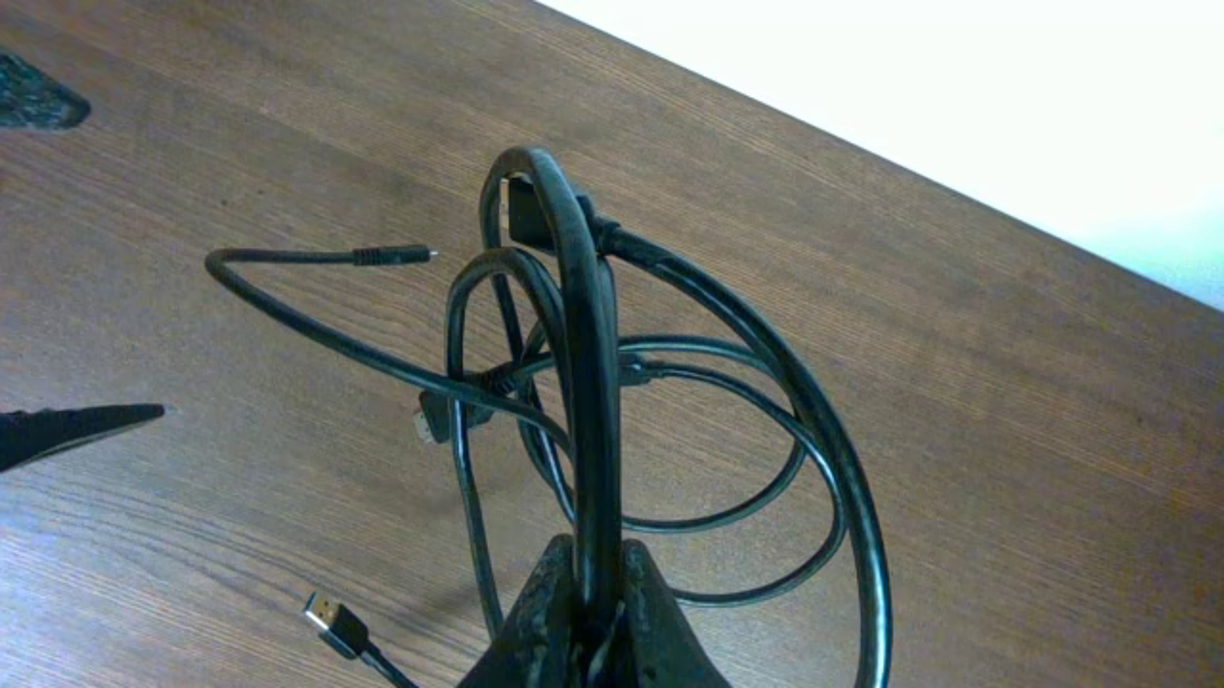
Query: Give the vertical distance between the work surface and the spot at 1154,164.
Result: 3.8 inches
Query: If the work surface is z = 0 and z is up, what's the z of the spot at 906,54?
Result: 3.6 inches
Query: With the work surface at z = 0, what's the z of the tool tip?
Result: 11.5 inches
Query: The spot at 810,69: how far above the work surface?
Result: 1.9 inches
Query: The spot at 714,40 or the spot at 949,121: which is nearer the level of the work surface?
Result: the spot at 714,40
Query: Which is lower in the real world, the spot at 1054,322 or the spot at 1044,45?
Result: the spot at 1054,322
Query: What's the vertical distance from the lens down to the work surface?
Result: 15.4 inches
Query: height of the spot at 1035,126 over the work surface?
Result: 3.3 inches
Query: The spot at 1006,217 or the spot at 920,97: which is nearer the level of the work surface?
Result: the spot at 1006,217
